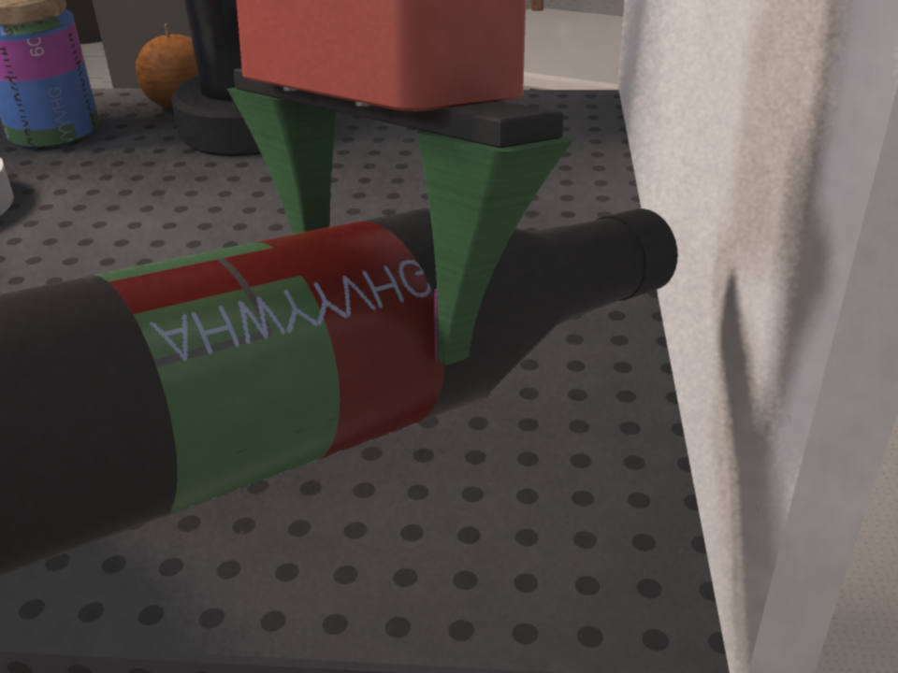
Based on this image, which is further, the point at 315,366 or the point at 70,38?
the point at 70,38

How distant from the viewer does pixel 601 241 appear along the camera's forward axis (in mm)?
306

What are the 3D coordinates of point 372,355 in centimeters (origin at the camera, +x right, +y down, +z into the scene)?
(-1.9, 0.5, 23.2)

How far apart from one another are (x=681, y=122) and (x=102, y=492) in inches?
13.42

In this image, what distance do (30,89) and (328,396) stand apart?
0.551 metres

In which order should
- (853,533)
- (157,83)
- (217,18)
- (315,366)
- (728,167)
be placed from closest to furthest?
1. (315,366)
2. (853,533)
3. (728,167)
4. (217,18)
5. (157,83)

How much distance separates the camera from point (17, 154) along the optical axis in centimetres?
69.5

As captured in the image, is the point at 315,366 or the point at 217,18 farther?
the point at 217,18

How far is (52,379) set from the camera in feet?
0.620

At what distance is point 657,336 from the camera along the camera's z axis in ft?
1.585

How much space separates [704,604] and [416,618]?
106 millimetres

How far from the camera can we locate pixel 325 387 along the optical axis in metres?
0.225

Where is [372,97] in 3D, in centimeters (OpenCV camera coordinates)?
(-1.7, -5.4, 21.3)

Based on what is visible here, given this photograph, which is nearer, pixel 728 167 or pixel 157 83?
pixel 728 167

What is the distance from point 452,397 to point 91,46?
143.45 inches

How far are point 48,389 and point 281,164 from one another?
0.369 feet

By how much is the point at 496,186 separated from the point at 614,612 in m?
0.198

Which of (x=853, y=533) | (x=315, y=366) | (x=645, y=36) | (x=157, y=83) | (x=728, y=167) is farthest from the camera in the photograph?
(x=157, y=83)

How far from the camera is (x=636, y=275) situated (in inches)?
12.38

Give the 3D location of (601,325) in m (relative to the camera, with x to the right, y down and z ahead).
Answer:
(0.080, -0.006, 0.493)

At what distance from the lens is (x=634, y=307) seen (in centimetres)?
50.6

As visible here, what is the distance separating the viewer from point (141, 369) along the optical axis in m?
0.199

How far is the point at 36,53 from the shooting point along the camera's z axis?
657 millimetres
